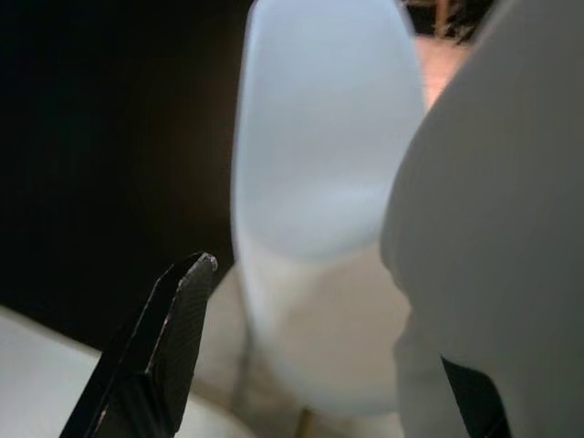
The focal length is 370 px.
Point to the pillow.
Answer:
(493, 228)

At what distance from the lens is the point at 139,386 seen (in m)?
0.069

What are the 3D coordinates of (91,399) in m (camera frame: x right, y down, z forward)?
(-0.036, 0.032, 0.067)

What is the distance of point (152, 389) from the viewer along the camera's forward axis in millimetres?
71

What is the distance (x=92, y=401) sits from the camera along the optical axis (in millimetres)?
66

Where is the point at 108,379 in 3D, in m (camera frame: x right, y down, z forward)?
(-0.034, 0.030, 0.069)

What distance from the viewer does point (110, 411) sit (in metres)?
0.066

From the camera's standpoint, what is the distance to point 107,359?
0.073 meters

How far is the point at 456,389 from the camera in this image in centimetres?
8.4

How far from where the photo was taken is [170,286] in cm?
8.7

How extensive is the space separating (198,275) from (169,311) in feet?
0.059

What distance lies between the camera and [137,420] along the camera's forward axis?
73 millimetres
